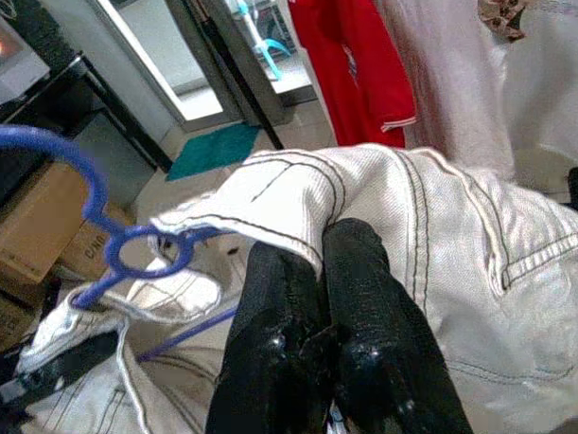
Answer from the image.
What's the camera's distance to pixel column 443, row 114? 699 millimetres
How far off is pixel column 297, row 277 from whoever took this picture? 70 millimetres
what depth is pixel column 380, row 247 at 77 millimetres
Need the farther of pixel column 511, row 54 and pixel column 398, row 293 from the camera. Pixel column 511, row 54
What is the depth value of pixel column 415, row 51? 649 millimetres
